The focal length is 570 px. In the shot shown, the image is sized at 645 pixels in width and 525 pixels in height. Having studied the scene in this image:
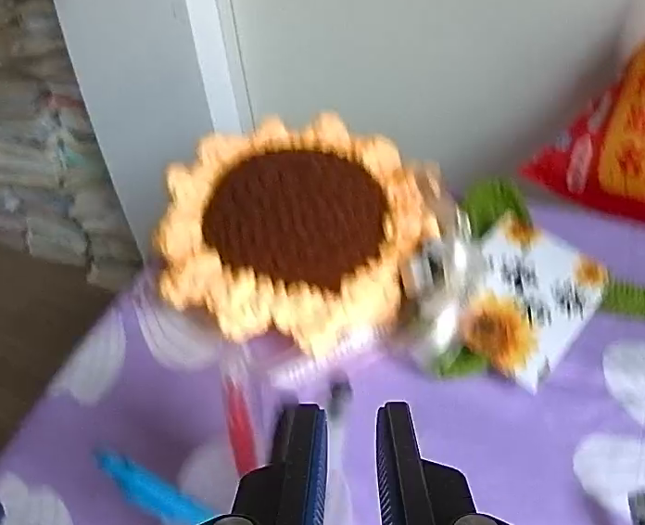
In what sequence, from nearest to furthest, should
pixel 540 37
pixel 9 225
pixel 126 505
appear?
pixel 126 505 < pixel 540 37 < pixel 9 225

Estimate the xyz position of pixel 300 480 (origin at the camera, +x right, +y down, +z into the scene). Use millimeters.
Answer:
(-4, 37, 93)

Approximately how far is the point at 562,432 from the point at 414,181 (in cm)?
19.8

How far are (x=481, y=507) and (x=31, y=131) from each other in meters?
1.082

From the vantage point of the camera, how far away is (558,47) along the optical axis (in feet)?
1.795

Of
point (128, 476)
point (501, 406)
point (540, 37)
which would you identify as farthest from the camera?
point (540, 37)

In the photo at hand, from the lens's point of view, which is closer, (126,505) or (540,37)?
(126,505)

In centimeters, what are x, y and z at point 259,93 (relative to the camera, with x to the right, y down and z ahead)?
(-8.5, -22.6, 74.1)

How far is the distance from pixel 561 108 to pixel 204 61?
1.418 ft

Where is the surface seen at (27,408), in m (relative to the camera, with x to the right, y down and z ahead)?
(-0.578, 0.280, 0.984)

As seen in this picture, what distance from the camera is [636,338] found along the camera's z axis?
0.348 metres

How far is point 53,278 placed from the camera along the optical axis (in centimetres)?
124.7

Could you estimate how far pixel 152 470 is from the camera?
320mm

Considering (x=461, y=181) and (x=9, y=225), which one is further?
(x=9, y=225)

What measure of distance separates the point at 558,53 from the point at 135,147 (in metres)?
0.594

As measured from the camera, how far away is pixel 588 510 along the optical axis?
27.0cm

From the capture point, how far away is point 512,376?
0.341 m

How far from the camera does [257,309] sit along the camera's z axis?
0.350 metres

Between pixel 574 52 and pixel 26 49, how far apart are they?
0.870 m

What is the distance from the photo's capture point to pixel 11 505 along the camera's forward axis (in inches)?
11.94

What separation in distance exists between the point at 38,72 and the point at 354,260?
0.835m

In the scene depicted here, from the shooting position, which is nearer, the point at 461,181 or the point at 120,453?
the point at 120,453

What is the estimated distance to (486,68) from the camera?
59.8cm
